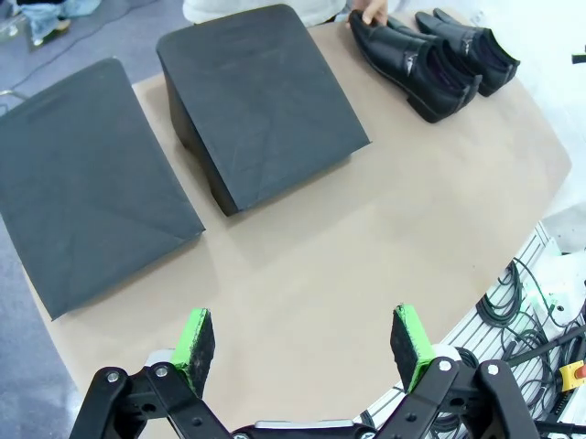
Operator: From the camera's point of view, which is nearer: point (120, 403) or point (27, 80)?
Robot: point (120, 403)
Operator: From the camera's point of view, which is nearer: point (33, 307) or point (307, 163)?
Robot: point (307, 163)
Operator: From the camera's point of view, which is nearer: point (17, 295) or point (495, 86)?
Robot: point (495, 86)
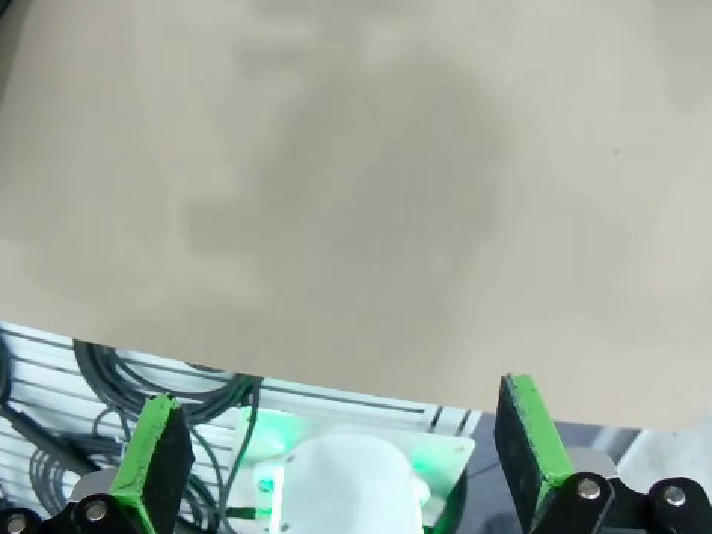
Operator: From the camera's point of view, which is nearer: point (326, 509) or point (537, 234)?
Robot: point (537, 234)
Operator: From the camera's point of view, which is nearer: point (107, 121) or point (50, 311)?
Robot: point (107, 121)
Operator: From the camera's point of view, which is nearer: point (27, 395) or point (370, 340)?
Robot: point (370, 340)
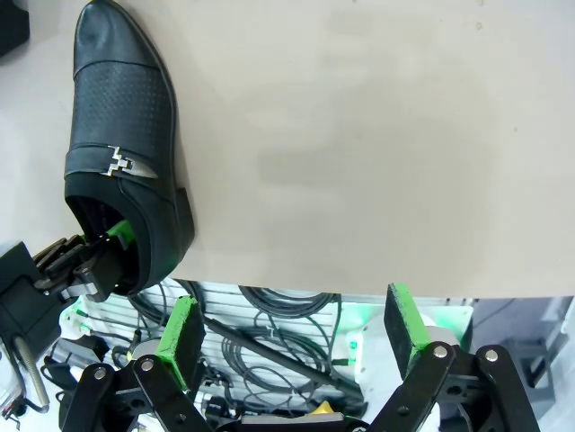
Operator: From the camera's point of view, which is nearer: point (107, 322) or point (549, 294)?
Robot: point (549, 294)
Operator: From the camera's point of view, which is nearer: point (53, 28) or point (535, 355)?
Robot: point (53, 28)
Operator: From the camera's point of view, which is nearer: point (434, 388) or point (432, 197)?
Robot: point (434, 388)
